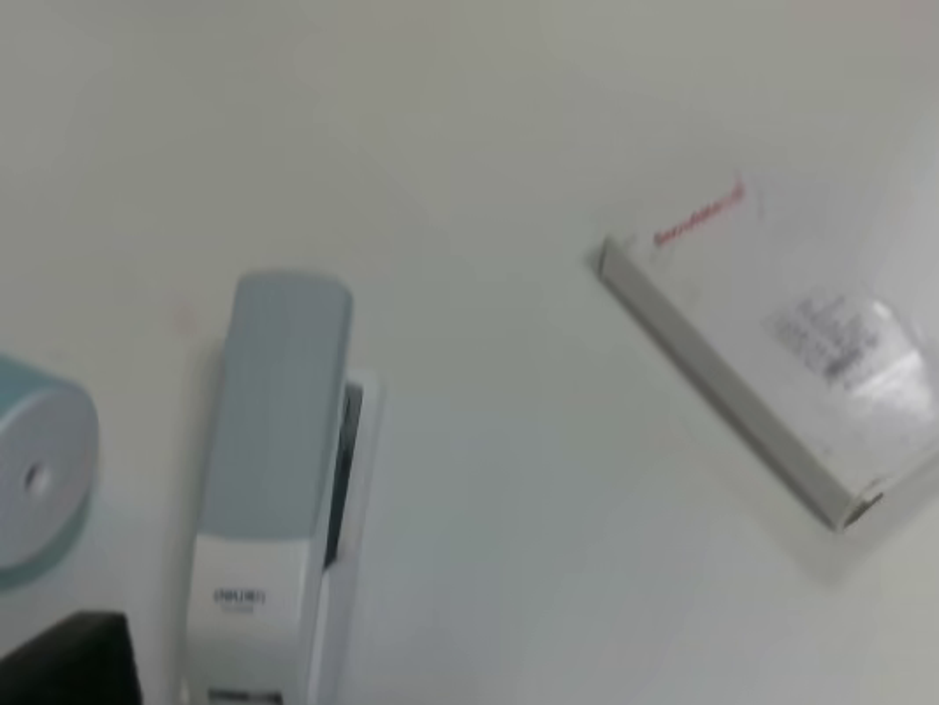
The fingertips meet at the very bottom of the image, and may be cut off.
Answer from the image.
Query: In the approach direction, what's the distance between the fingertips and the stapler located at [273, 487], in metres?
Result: roughly 0.21 m
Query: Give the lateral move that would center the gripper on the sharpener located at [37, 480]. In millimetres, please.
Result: left 165 mm
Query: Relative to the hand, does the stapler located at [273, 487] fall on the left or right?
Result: left
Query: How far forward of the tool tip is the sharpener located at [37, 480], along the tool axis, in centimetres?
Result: roughly 22 cm
